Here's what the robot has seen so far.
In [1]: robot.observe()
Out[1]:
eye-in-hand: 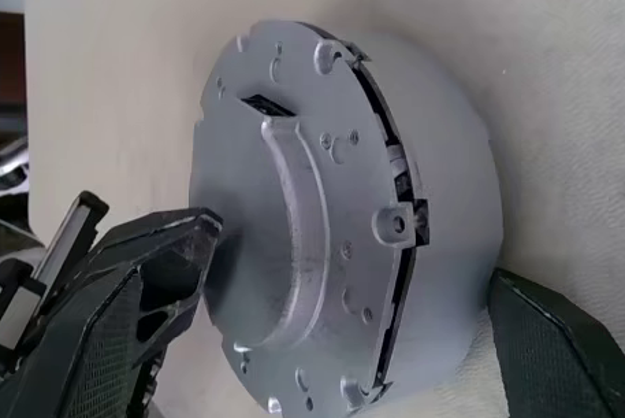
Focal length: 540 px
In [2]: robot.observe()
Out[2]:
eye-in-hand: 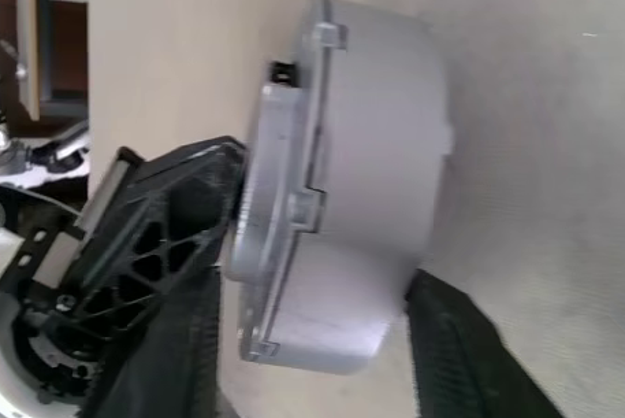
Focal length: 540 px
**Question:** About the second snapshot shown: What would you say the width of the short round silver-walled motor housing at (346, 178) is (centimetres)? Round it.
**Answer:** About 3 centimeters.

